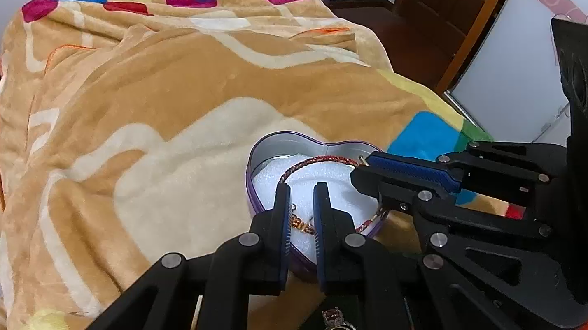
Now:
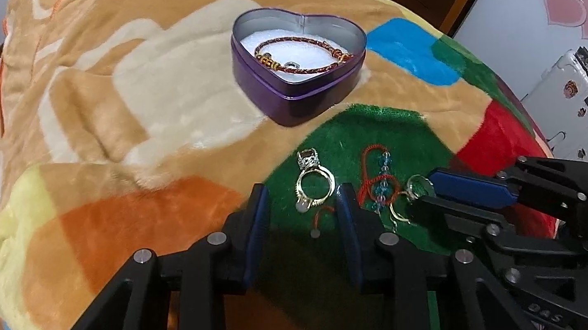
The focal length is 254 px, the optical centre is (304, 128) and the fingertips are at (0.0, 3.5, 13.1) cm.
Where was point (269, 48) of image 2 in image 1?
[290, 183]
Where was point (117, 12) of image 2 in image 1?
[111, 107]
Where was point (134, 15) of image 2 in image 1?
[129, 117]
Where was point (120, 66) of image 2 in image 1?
[120, 185]
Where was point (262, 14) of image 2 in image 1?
[280, 139]
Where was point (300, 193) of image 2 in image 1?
out of view
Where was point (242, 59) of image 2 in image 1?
[260, 202]
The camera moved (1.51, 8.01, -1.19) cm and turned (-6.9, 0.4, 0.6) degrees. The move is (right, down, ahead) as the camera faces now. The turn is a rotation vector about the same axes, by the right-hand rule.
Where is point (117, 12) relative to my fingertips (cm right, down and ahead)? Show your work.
In image 1: (111, 107)
Lens distortion: too large to triangulate
Estimated depth ≈ 18.7 cm
Right of the camera ≈ -19.1 cm
Down from the camera ≈ -11.8 cm
Offset = (right, down, depth) − fingertips = (-19.1, -11.8, 18.7) − (0.0, 3.5, 13.1) = (-19.1, -15.3, 5.6) cm
Would the fingertips close on that exact spot? no
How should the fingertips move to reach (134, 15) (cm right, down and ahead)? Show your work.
In image 1: (129, 117)
Lens distortion: too large to triangulate
Estimated depth ≈ 18.9 cm
Right of the camera ≈ -16.7 cm
Down from the camera ≈ -11.0 cm
Offset = (right, down, depth) − fingertips = (-16.7, -11.0, 18.9) − (0.0, 3.5, 13.1) = (-16.7, -14.5, 5.8) cm
Would the fingertips close on that exact spot? no
